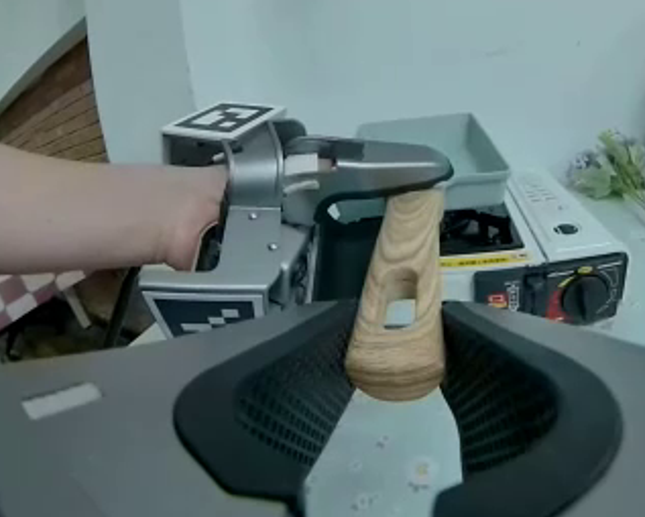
Give me the depth of the surface at (562,247). Reply in plain English.
Answer:
Looks like 8.4 in.
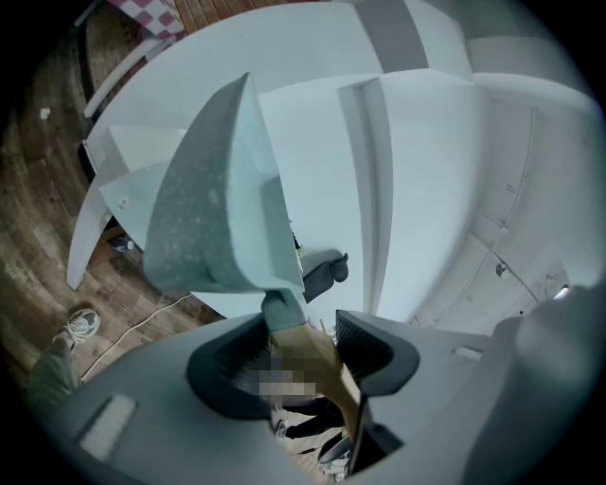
Give me the depth of the surface at (390,248). Reply in plain English.
Answer:
Looks like 40.0 in.
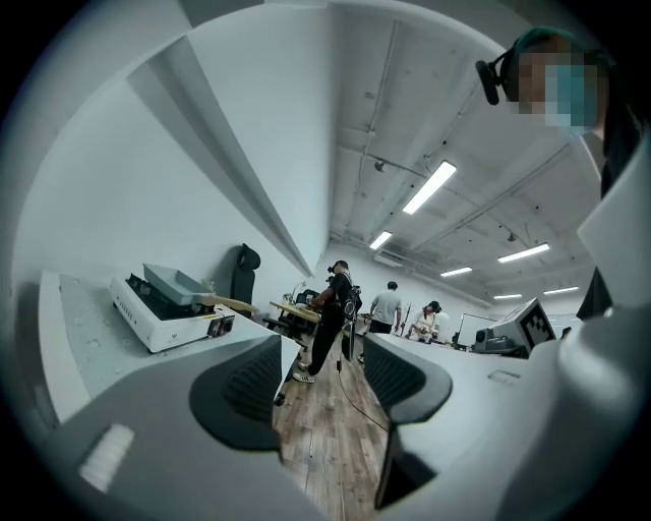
Give me the depth of the surface at (425,217). Reply in plain English.
Answer:
Looks like 115.0 in.
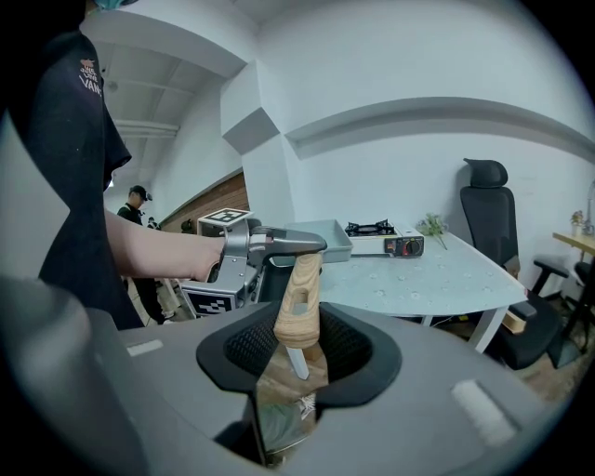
Give me the depth of the surface at (197,202). Reply in plain English.
Answer:
Looks like 72.5 in.
